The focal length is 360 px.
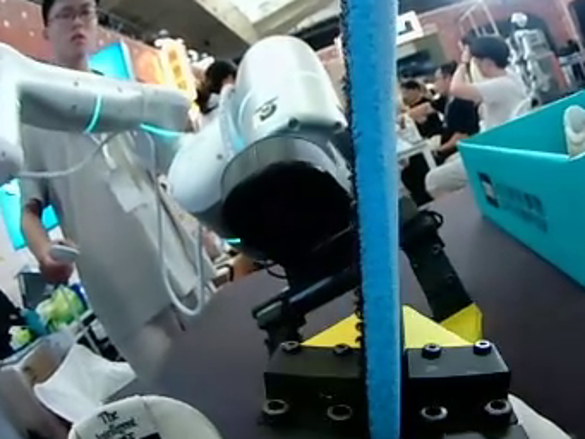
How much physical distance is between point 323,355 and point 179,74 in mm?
5629

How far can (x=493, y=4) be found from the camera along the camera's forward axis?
16.267ft

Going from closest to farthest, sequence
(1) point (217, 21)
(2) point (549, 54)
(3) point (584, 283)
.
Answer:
(3) point (584, 283), (2) point (549, 54), (1) point (217, 21)

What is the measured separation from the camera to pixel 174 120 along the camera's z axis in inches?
27.34

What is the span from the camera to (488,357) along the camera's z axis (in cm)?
7.2

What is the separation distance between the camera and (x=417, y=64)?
619.7cm

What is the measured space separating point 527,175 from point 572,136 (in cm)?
23.5

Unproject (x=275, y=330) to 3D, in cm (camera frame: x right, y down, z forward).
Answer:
(-1.4, 7.2, 23.1)

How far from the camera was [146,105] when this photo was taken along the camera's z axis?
643 millimetres

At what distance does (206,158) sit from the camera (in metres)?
0.359

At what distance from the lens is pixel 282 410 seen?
7.2 centimetres

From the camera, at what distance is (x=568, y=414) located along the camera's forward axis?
167 mm

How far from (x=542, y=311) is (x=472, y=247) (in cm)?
21.8

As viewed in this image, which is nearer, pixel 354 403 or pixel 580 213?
pixel 354 403

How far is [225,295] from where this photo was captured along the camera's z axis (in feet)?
2.815

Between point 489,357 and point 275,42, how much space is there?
36.2 cm

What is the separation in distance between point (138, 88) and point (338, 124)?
533mm

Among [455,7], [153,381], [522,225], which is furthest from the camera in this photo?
[455,7]

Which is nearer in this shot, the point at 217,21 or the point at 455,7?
the point at 455,7

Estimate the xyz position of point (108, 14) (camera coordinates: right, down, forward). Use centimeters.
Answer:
(-344.0, -325.3, 494.8)

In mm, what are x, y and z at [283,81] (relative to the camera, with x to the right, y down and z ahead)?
(-11, -118, 297)

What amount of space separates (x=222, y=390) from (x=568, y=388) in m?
0.401

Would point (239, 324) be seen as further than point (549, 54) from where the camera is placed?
No
